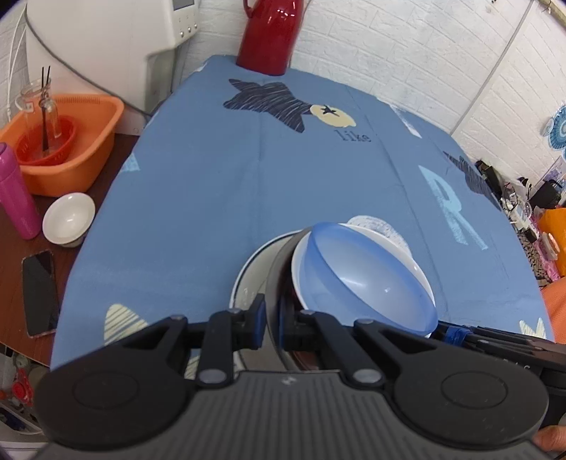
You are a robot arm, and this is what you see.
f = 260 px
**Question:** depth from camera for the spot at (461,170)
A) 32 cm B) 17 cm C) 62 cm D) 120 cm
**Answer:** C) 62 cm

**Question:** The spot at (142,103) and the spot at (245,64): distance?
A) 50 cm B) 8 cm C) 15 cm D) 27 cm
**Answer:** D) 27 cm

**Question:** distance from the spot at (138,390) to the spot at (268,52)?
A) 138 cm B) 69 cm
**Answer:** B) 69 cm

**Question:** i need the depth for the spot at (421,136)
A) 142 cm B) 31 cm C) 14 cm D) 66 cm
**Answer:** D) 66 cm

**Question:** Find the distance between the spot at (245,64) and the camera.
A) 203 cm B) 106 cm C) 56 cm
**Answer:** C) 56 cm

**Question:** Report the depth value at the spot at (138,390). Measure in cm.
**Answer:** 5 cm

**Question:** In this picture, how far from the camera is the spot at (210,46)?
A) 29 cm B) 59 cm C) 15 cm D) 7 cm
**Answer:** B) 59 cm

